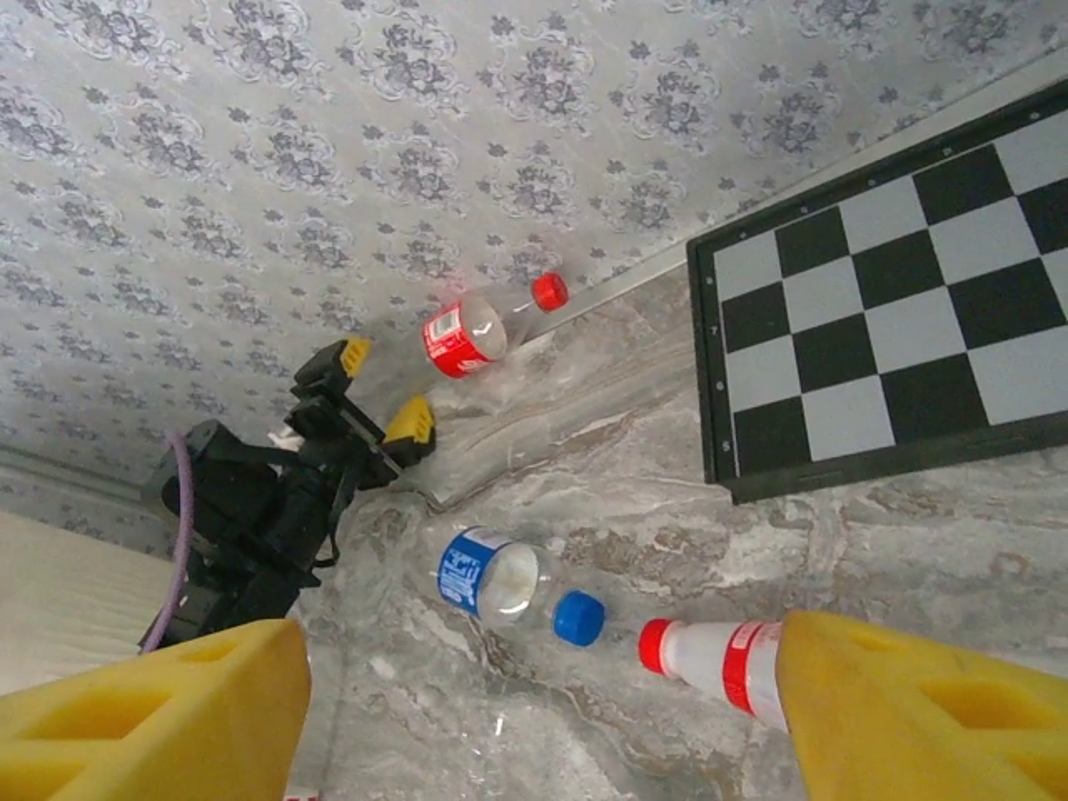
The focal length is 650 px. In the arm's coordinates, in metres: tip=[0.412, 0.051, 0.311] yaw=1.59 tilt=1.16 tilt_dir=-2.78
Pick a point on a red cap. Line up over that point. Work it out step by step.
Red cap: pixel (651, 641)
Spot straight below the gripper: (948, 773)
Error right in the image ≈ -0.121 m
Error up in the image ≈ 0.070 m
Image right, in the arm's axes = (cos(yaw), sin(yaw)) = (cos(1.59), sin(1.59)) = (-0.019, 1.000)
Image up, in the arm's axes = (-sin(yaw), cos(yaw)) = (-1.000, -0.019)
Move = error right * image right + error up * image up = -0.121 * (-0.019, 1.000) + 0.070 * (-1.000, -0.019) = (-0.068, -0.122) m
New position = tip + move = (0.412, 0.051) + (-0.068, -0.122) = (0.344, -0.071) m
Distance to move = sqrt((-0.068)^2 + (-0.122)^2) = 0.140 m
Lined up before the move (within 0.02 m)? 0.140 >= 0.02, so no
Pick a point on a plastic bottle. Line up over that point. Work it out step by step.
Plastic bottle: pixel (506, 583)
Spot straight below the gripper: (948, 773)
Error right in the image ≈ -0.206 m
Error up in the image ≈ 0.117 m
Image right, in the arm's axes = (cos(yaw), sin(yaw)) = (cos(1.59), sin(1.59)) = (-0.019, 1.000)
Image up, in the arm's axes = (-sin(yaw), cos(yaw)) = (-1.000, -0.019)
Move = error right * image right + error up * image up = -0.206 * (-0.019, 1.000) + 0.117 * (-1.000, -0.019) = (-0.113, -0.208) m
New position = tip + move = (0.412, 0.051) + (-0.113, -0.208) = (0.299, -0.157) m
Distance to move = sqrt((-0.113)^2 + (-0.208)^2) = 0.237 m
Lined up before the move (within 0.02 m)? 0.237 >= 0.02, so no
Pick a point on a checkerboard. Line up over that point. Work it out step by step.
Checkerboard: pixel (880, 326)
Spot straight below the gripper: (948, 773)
Error right in the image ≈ 0.045 m (measured in the arm's xy plane; from this camera angle, the point appears left of the landing spot)
Error up in the image ≈ 0.201 m
Image right, in the arm's axes = (cos(yaw), sin(yaw)) = (cos(1.59), sin(1.59)) = (-0.019, 1.000)
Image up, in the arm's axes = (-sin(yaw), cos(yaw)) = (-1.000, -0.019)
Move = error right * image right + error up * image up = 0.045 * (-0.019, 1.000) + 0.201 * (-1.000, -0.019) = (-0.202, 0.041) m
New position = tip + move = (0.412, 0.051) + (-0.202, 0.041) = (0.210, 0.092) m
Distance to move = sqrt((-0.202)^2 + 0.041^2) = 0.206 m
Lined up before the move (within 0.02 m)? 0.206 >= 0.02, so no
